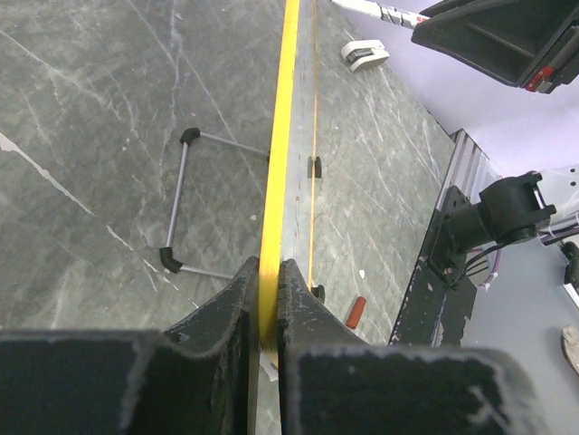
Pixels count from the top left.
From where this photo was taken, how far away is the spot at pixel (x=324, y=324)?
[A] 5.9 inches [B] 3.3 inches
B

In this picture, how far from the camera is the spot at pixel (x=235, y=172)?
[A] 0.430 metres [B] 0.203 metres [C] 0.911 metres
A

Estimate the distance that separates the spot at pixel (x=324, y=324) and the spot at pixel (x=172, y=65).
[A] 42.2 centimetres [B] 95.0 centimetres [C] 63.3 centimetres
A

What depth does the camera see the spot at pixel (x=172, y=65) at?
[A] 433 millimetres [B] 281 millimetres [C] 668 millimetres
A

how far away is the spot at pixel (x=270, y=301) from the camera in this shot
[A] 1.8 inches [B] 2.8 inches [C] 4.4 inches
C

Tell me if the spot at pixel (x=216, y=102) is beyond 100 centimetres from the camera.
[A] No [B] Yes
A

